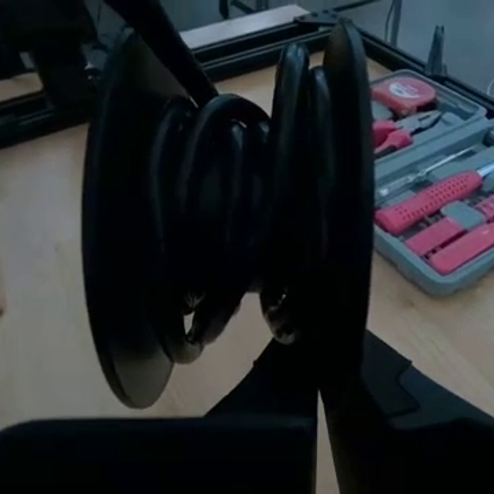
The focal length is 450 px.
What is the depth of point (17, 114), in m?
0.512
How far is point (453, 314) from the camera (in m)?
0.309
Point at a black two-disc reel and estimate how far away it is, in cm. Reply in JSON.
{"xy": [228, 205], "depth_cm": 8.8}
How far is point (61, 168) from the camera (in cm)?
45.8
